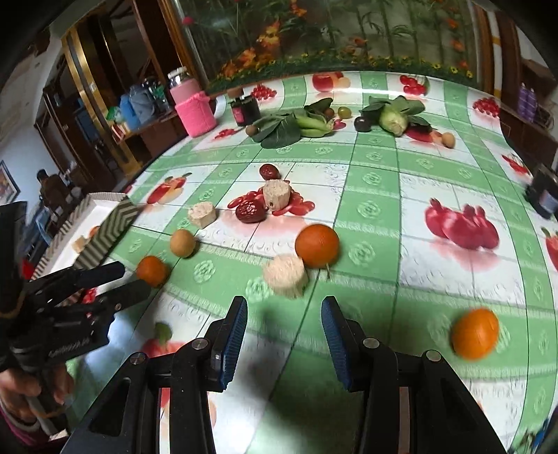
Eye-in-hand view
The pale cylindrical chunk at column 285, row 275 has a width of 1.1 in.
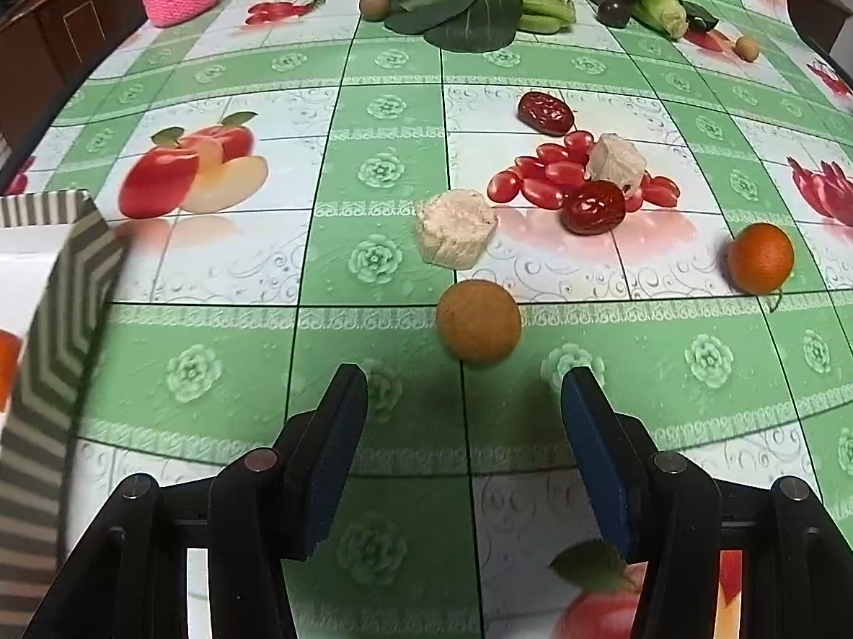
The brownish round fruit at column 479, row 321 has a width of 1.1 in.
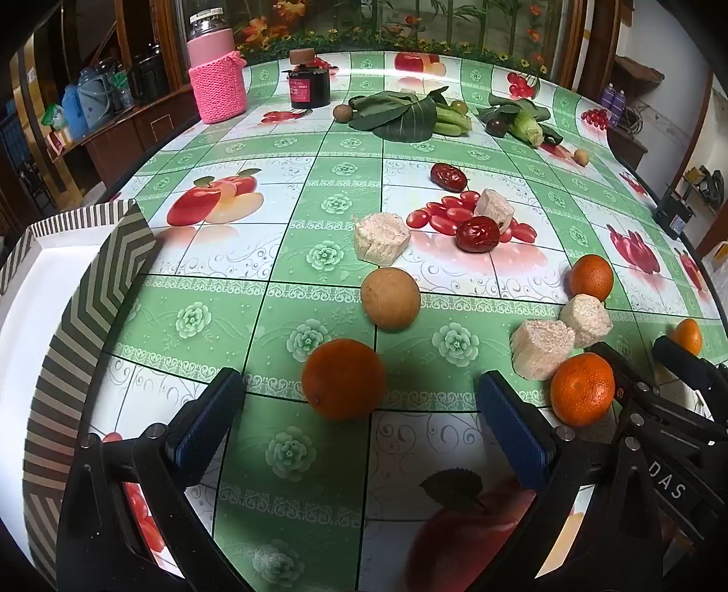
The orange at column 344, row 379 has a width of 1.2 in.
